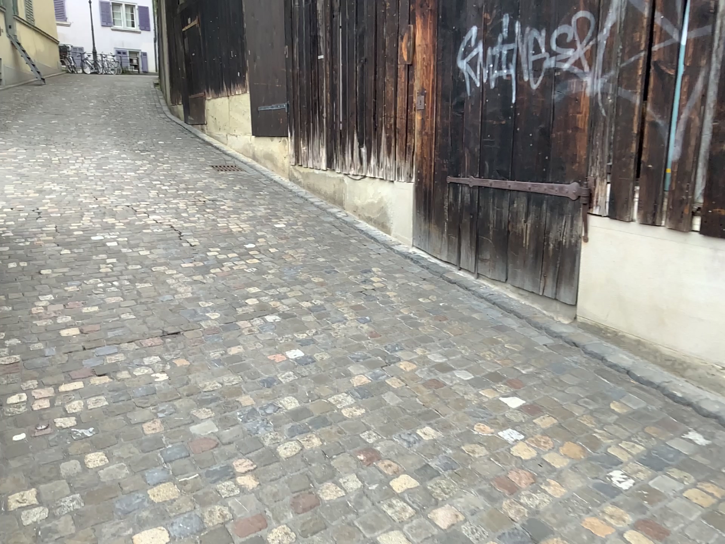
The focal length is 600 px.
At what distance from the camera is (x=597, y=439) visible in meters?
2.48

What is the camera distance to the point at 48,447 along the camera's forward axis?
2.30m

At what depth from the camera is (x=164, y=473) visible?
2.19 metres

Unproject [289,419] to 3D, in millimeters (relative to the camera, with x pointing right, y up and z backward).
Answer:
(-286, -622, -2555)

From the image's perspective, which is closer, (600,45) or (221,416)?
(221,416)

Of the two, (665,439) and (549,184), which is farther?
(549,184)

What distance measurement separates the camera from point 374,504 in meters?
2.07

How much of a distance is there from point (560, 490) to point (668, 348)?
1226 mm

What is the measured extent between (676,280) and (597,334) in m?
0.62

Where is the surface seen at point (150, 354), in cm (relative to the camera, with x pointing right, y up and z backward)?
(-106, -42, -309)

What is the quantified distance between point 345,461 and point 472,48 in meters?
2.97

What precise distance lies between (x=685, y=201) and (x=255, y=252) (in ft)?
10.3

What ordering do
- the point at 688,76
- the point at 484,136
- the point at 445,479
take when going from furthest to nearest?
the point at 484,136
the point at 688,76
the point at 445,479

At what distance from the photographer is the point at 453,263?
4.63m

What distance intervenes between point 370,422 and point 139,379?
1.13 m

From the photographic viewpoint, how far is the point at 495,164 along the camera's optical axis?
3.98 meters

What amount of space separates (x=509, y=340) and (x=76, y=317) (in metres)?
2.48

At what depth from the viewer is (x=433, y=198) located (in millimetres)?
4707

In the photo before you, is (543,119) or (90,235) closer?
(543,119)

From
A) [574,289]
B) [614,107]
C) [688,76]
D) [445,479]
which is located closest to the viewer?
[445,479]

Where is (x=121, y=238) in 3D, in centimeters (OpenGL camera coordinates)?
(-194, 28, -499)

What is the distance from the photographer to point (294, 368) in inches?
118

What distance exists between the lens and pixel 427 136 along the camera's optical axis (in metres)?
4.66
